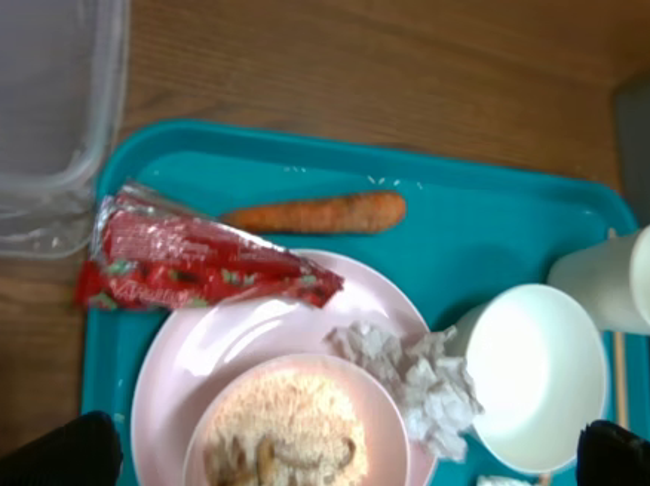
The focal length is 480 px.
### If I push the red wrapper at (202,265) from its left side, will it move toward the centre or away from the centre of the photo?
Toward the centre.

### Rotate the picture so its left edge becomes the top. Is the red wrapper at (202,265) now below or above the orange carrot stick at (316,215)?
Above.

